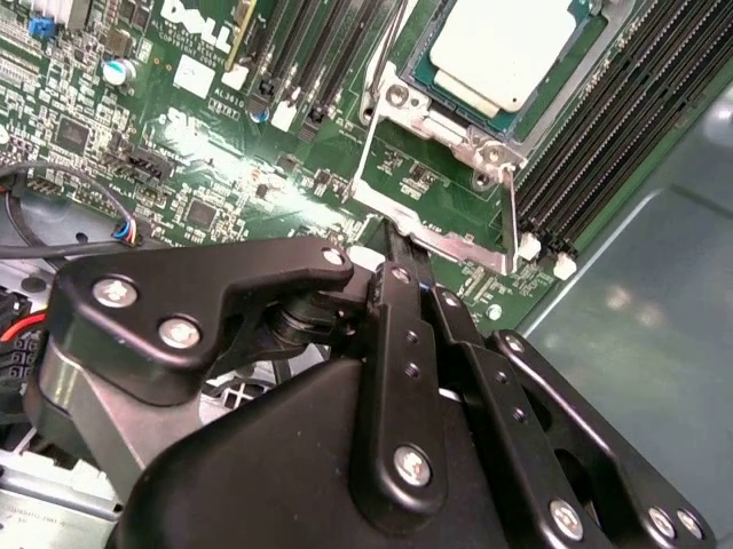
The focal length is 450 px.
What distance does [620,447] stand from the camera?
0.318ft

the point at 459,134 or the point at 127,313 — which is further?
the point at 459,134

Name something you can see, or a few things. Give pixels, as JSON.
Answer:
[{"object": "thin wire lever", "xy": [389, 47]}, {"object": "cpu cover", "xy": [434, 237]}]

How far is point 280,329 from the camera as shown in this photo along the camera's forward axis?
0.110 m

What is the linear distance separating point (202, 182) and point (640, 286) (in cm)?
18.6

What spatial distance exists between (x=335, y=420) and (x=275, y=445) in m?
0.012

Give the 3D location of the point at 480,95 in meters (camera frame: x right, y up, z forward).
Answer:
(0.044, 0.068, 0.172)

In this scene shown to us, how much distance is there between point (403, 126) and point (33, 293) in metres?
0.201

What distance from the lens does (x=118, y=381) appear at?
0.219 ft

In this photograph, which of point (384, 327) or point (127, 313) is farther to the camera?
point (384, 327)

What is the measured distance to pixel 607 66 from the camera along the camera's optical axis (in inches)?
6.87

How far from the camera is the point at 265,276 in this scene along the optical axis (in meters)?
0.094

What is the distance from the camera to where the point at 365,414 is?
73 mm

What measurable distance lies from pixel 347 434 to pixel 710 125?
7.84 inches

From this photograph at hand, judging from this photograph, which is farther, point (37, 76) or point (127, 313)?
point (37, 76)

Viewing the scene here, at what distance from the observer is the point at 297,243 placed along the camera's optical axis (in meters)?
0.113

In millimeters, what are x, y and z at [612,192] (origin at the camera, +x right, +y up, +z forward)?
(108, 35, 197)

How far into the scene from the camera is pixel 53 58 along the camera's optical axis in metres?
0.170
